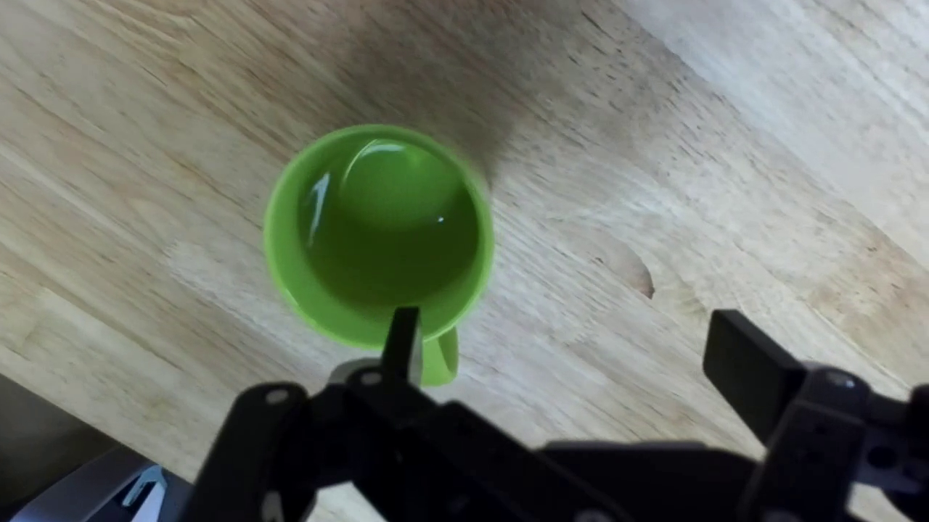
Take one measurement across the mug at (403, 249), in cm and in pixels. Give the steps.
Real span ≈ 8.3 cm
Edge pixels: (276, 184), (483, 290)
Apparent span = sqrt((483 - 276)^2 + (290 - 184)^2) = 233 px
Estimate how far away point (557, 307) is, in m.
0.302
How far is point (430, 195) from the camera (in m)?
0.282
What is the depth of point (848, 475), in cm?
8.1
